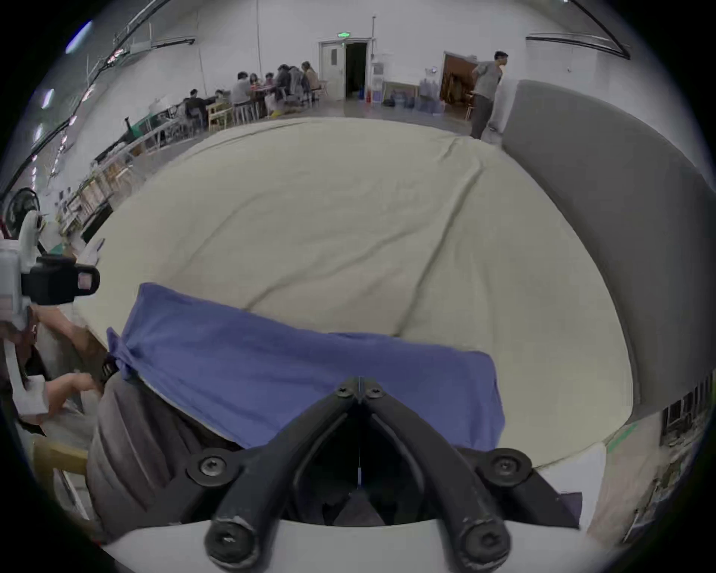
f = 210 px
> What is the distance between the camera and the point at x=314, y=225?
36.4 cm
> Next: the point at x=234, y=230 or the point at x=421, y=173, which is closer to the camera?
The point at x=234, y=230
> From the camera's point of view, is the point at x=285, y=121 more than 200 cm away? (yes/no)
No
> What depth would a depth sensor at the camera report for the point at x=346, y=145?
63.2 cm
> camera to the point at x=354, y=236 distance pls
34.8 cm
> What distance is the point at x=505, y=228 from the camera at?
39.0 cm
